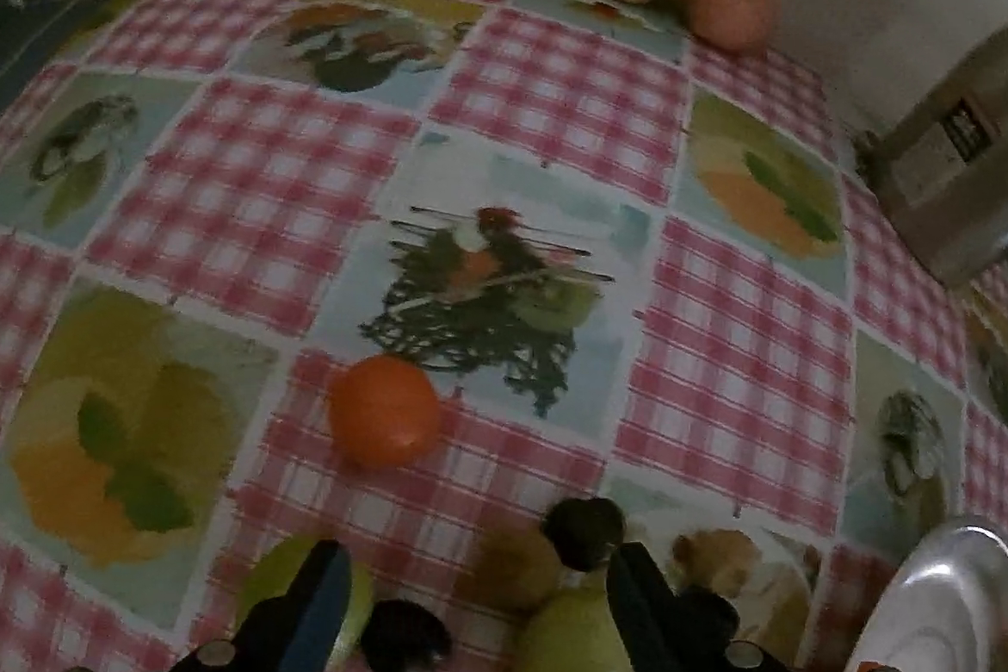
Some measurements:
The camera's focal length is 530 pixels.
How wide must the gripper open to fit around the round orange at (386, 407)? Measure in centimeters. Just the number.
3.6

The round orange at (386, 407) is how far from the camera? Measure in centimeters. Just the number.
16.3

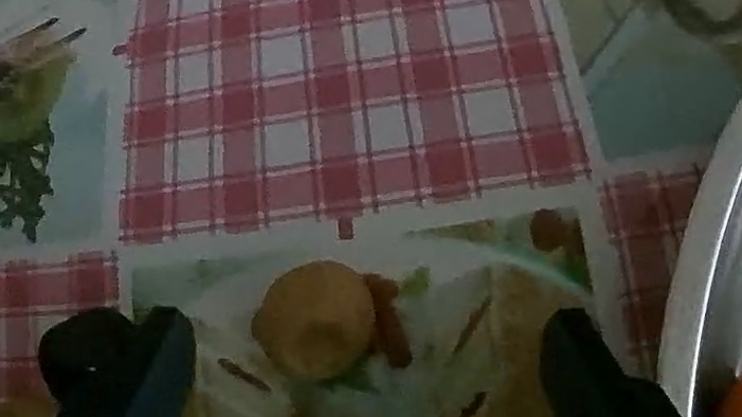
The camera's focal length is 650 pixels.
How wide must the gripper open to fit around the small round tan-brown fruit at (314, 324)? Measure in centimeters. Just the number.
2.7

The small round tan-brown fruit at (314, 324) is how far from the camera? Measure in centimeters. Just the number.
13.1

